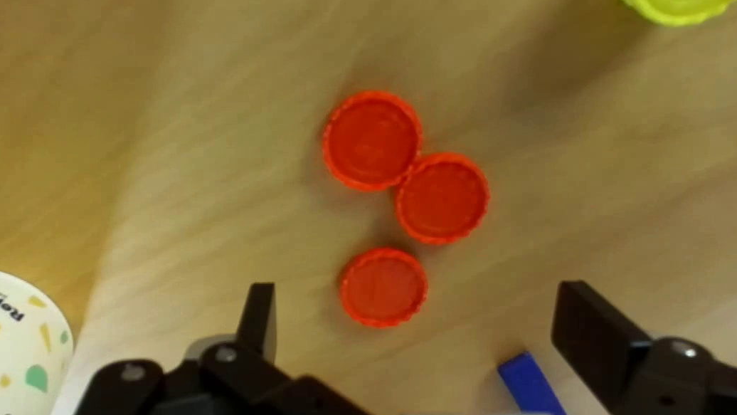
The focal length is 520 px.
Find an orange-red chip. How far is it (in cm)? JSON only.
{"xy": [385, 282], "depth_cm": 18.9}
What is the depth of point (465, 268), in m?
0.194
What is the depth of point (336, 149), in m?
0.166
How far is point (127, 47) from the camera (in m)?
0.154
